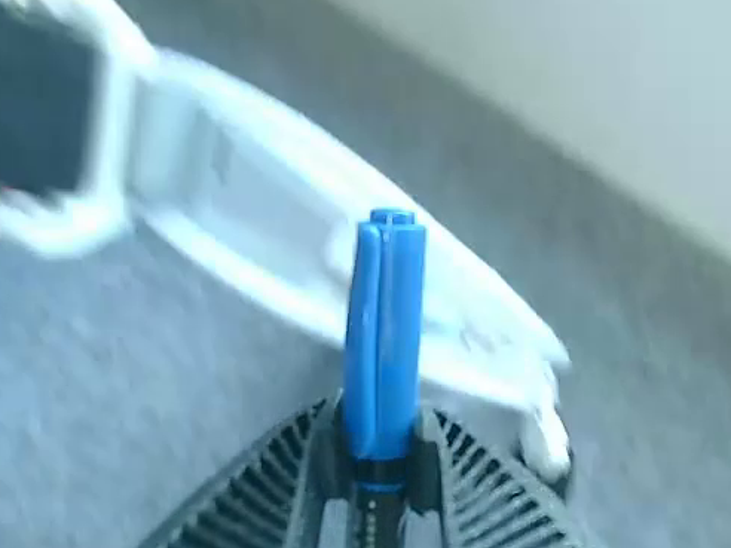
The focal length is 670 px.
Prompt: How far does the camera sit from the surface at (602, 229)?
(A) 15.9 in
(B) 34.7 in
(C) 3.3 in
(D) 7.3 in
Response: A

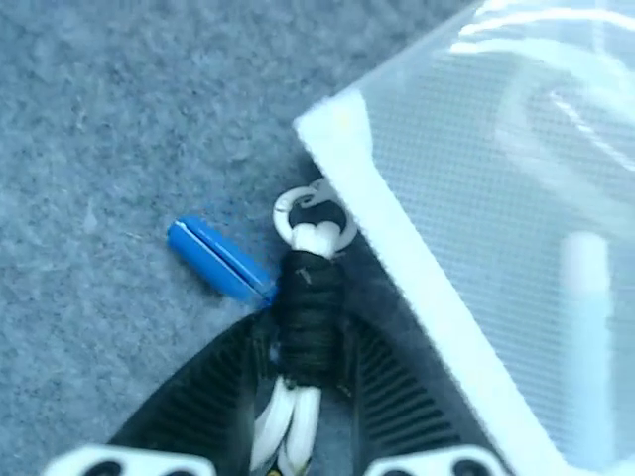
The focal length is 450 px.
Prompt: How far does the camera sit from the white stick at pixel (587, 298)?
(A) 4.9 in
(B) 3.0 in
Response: A

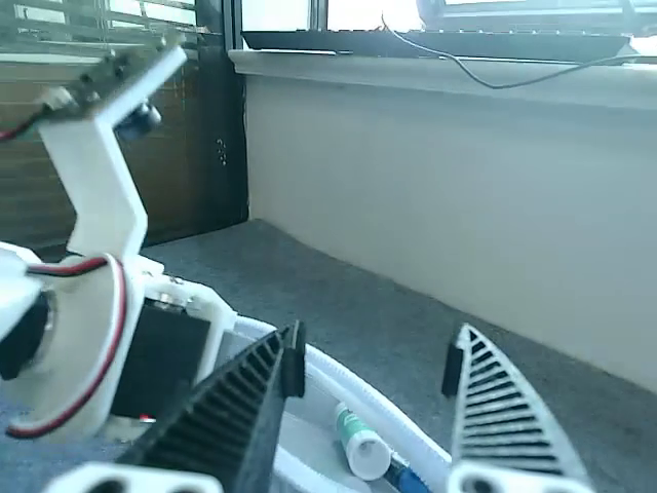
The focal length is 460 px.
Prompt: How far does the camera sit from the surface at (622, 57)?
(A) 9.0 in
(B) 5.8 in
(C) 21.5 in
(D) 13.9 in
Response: D

